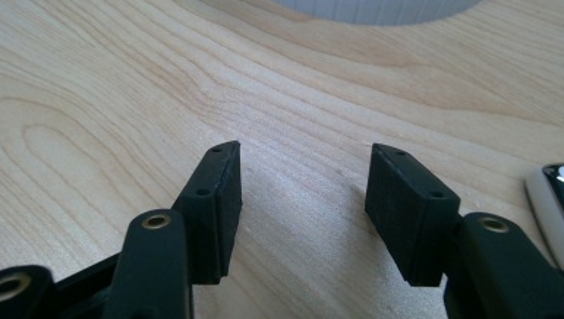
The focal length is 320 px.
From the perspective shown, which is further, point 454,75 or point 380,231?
point 454,75

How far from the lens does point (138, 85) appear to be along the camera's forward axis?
0.441 ft

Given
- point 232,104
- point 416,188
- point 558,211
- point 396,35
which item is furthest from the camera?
point 396,35

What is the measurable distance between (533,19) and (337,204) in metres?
0.15

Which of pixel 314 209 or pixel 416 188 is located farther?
pixel 314 209

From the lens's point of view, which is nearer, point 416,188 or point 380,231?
point 416,188

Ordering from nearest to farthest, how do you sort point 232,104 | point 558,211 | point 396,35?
point 558,211 → point 232,104 → point 396,35

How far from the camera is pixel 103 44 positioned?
14.7cm

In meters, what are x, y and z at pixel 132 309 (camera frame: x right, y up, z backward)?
(-0.021, -0.021, -0.045)

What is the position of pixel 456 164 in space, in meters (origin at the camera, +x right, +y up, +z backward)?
(0.065, -0.002, -0.118)

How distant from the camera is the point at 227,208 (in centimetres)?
7.6

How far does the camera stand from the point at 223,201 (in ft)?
0.23

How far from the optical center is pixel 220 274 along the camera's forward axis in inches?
2.88

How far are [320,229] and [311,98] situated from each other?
55mm

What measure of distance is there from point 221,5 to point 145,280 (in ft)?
0.49

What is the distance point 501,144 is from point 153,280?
13.1 cm

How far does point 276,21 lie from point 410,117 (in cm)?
8.0

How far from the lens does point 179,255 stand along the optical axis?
0.06 metres

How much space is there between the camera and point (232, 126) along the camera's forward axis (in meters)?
0.12

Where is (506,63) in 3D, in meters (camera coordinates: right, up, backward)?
(0.102, 0.044, -0.145)

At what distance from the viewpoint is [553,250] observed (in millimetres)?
99

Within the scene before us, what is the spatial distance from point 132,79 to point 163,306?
11.6cm

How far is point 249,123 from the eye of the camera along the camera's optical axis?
125 millimetres
